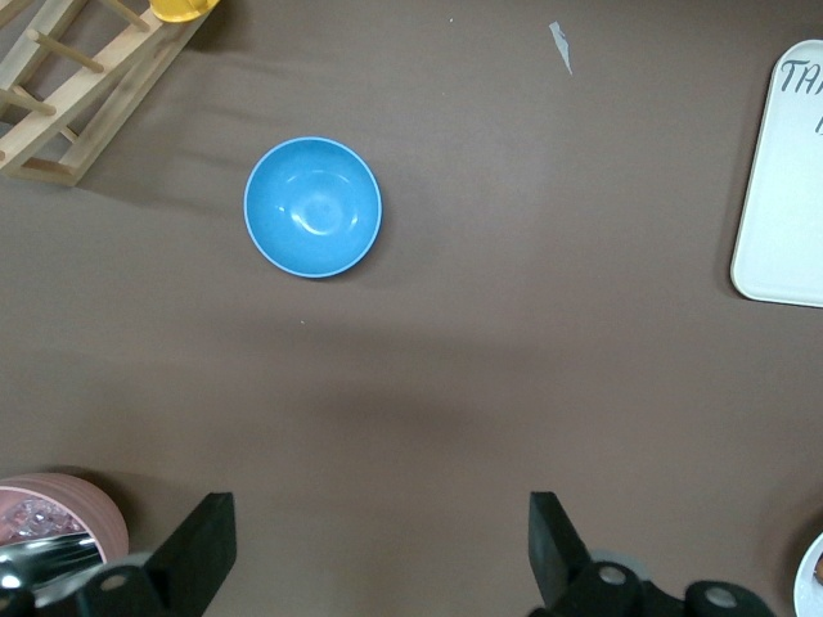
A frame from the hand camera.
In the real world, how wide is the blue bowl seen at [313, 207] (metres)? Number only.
0.136
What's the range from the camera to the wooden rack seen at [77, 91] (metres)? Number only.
0.451
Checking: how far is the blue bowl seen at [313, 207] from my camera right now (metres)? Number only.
0.524
